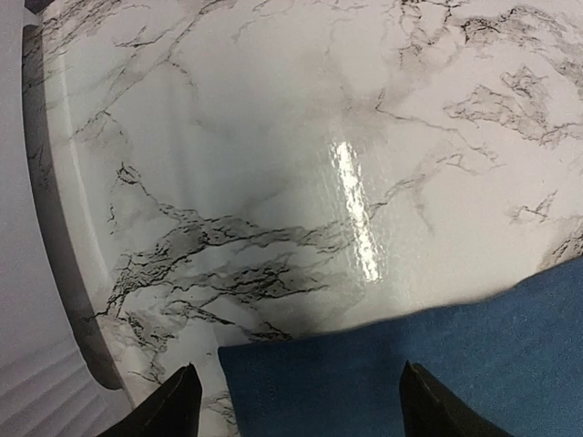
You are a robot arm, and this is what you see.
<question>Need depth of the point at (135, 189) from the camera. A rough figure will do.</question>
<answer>Approximately 127 millimeters.</answer>
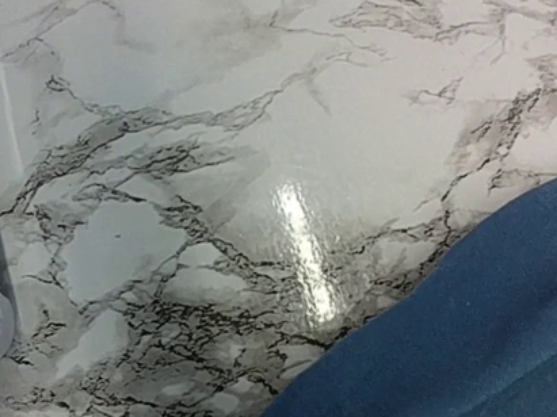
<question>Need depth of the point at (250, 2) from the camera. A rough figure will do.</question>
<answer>Approximately 229 millimeters.</answer>
